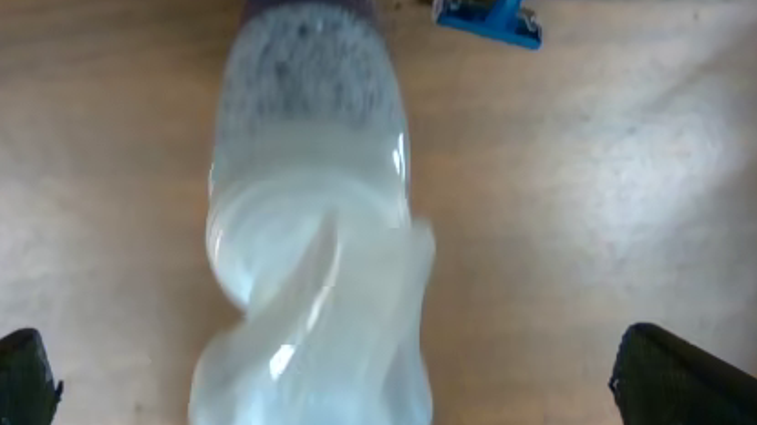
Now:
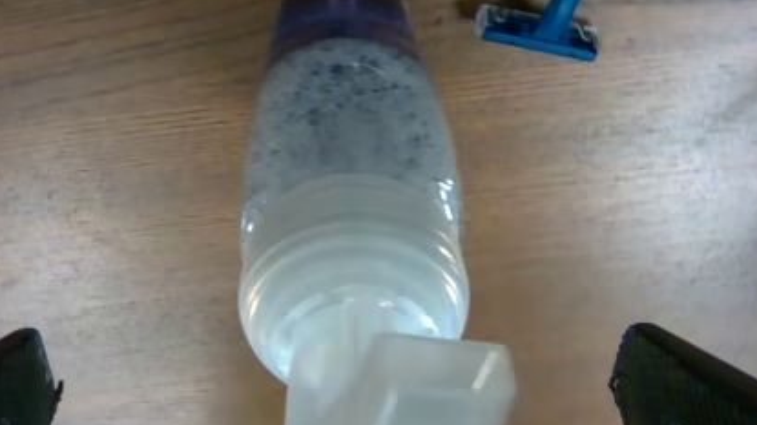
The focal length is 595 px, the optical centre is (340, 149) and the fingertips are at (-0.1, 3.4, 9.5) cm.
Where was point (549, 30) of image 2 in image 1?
[498, 18]
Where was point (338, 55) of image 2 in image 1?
[304, 17]
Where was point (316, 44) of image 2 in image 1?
[285, 5]
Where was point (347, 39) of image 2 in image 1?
[313, 2]
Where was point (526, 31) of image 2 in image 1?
[477, 19]
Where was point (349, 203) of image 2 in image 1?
[310, 147]
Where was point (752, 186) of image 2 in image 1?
[676, 174]
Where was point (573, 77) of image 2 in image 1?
[519, 65]
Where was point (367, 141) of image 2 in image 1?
[327, 94]
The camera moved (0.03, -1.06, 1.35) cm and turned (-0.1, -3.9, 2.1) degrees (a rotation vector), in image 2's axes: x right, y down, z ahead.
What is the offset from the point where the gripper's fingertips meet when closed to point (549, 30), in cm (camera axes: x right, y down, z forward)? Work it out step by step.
Same point in image 1: (498, 18)
Lens distortion: small
With the camera's turn undone = (498, 18) rotated by (0.1, 3.9, -2.1) degrees = (537, 8)
Disparity in y = 8 - 30 = -22 px
Pixels from centre = 8 - 149 = -141 px
Depth = (focal length × move down - pixels from centre × move ahead) / disparity = (595 × (-1.06) - (-141) × 1.35) / (-22) = (-630.7 - (-190.35)) / (-22) = -440.35 / (-22) = 20.0 cm
Right of the camera = (x - centre x) × depth / focal length = (549 - 340) × 20.0 / 595 = 7.0 cm
Down from the camera = (y - centre y) × depth / focal length = (30 - 149) × 20.0 / 595 = -4.0 cm
From the fingertips = (right, down, depth) - fingertips = (7.0, -4.0, 20.0) - (-0.1, 3.4, 9.5) = (7.1, -7.4, 10.5) cm
Would closing now pinch that exact spot? no
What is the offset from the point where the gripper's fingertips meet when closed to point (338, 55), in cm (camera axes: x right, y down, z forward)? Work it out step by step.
Same point in image 1: (304, 17)
Lens distortion: small
With the camera's turn undone = (304, 17) rotated by (0.1, 3.9, -2.1) degrees = (340, 17)
Disparity in y = 17 - 55 = -38 px
Pixels from centre = 17 - 149 = -132 px
Depth = (focal length × move down - pixels from centre × move ahead) / disparity = (595 × (-1.06) - (-132) × 1.35) / (-38) = (-630.7 - (-178.2)) / (-38) = -452.5 / (-38) = 11.9 cm
Right of the camera = (x - centre x) × depth / focal length = (338 - 340) × 11.9 / 595 = 0.0 cm
Down from the camera = (y - centre y) × depth / focal length = (55 - 149) × 11.9 / 595 = -1.9 cm
From the fingertips = (right, down, depth) - fingertips = (0.0, -1.9, 11.9) - (-0.1, 3.4, 9.5) = (0.1, -5.3, 2.4) cm
Would closing now pinch that exact spot? no
